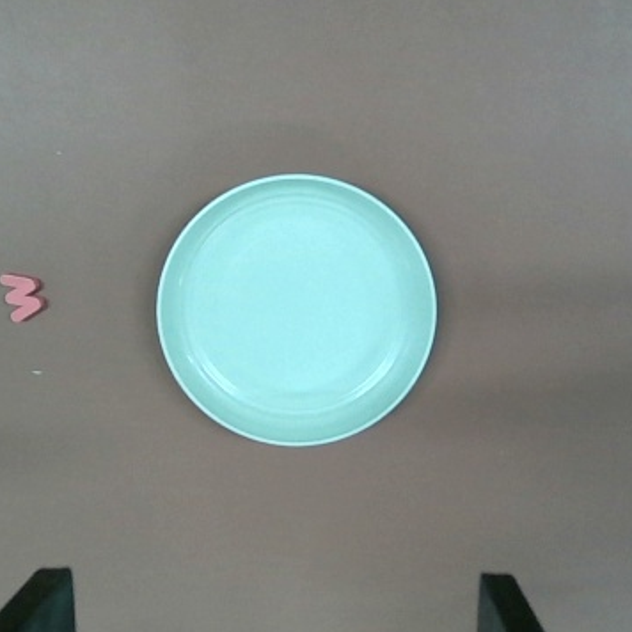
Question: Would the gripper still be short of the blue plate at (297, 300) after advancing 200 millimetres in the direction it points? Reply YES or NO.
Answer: YES.

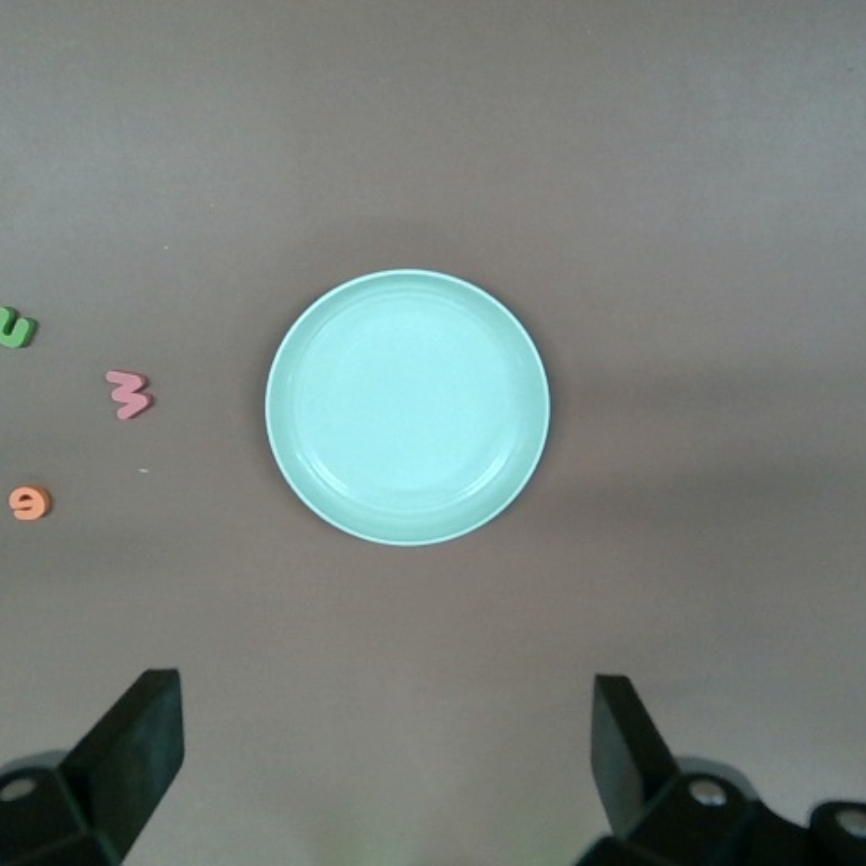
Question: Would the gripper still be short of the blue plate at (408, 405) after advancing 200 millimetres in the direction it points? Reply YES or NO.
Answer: YES.

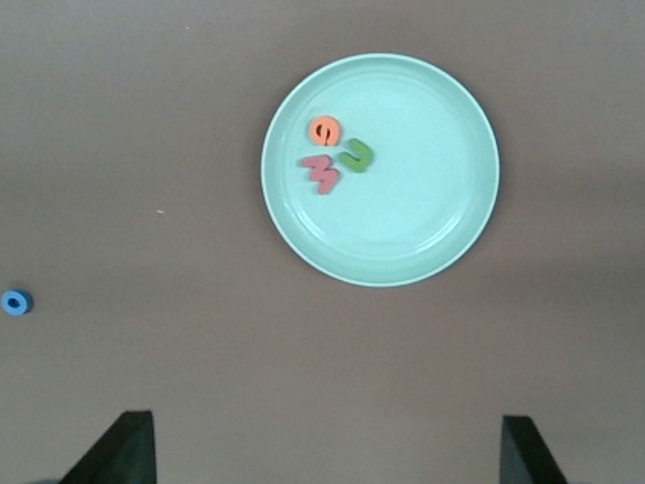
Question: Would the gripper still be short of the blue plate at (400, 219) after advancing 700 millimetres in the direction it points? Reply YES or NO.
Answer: NO.

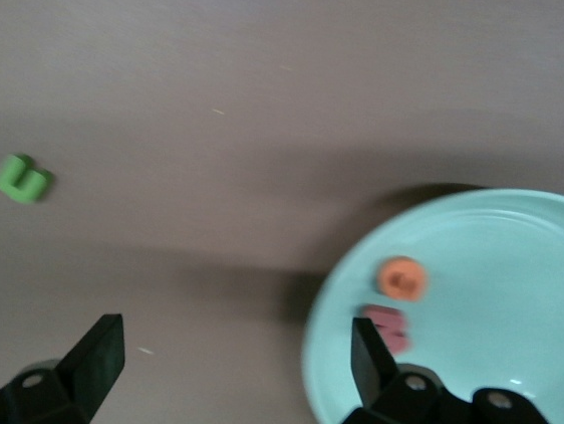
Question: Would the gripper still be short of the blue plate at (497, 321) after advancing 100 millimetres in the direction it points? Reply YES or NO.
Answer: NO.

